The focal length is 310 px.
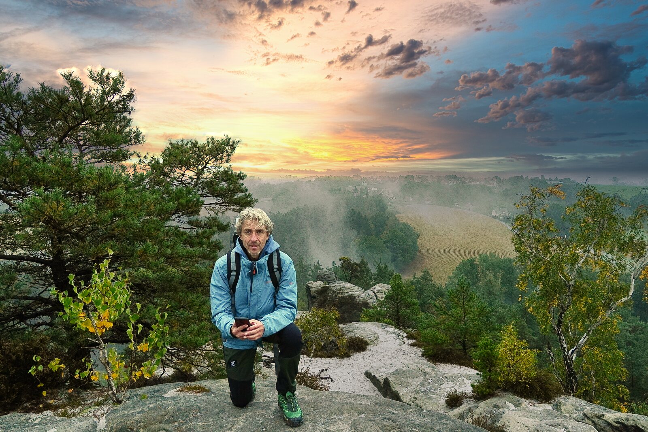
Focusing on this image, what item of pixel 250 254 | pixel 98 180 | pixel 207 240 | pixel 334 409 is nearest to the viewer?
pixel 250 254

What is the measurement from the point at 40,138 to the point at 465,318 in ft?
57.8

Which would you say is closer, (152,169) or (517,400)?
(517,400)

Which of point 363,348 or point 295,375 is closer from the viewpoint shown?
point 295,375

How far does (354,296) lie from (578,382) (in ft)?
71.0

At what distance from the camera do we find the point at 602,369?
15.0m

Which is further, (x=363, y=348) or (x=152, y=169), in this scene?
(x=363, y=348)

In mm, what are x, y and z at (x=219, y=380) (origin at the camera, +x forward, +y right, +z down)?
(5844, -1976, 3123)

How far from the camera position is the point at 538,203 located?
14.3 meters

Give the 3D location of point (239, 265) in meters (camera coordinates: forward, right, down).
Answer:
(3.55, -0.97, 0.57)

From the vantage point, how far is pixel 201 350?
29.8 feet

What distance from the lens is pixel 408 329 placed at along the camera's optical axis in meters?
23.9

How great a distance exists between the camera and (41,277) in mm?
8094

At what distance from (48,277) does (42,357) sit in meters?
3.19

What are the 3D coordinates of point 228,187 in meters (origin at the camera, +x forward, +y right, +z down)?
(12.17, -3.78, -1.12)

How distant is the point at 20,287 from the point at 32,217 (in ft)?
12.1

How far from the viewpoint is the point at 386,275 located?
57375mm

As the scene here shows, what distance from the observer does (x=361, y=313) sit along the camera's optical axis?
99.5ft

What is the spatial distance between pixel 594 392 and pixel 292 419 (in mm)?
20588

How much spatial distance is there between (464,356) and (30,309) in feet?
53.8

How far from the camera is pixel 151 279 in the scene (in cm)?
910

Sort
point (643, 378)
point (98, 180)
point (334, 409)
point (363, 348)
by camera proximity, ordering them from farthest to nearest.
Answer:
1. point (643, 378)
2. point (363, 348)
3. point (98, 180)
4. point (334, 409)

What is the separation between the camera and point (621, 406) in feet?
49.8
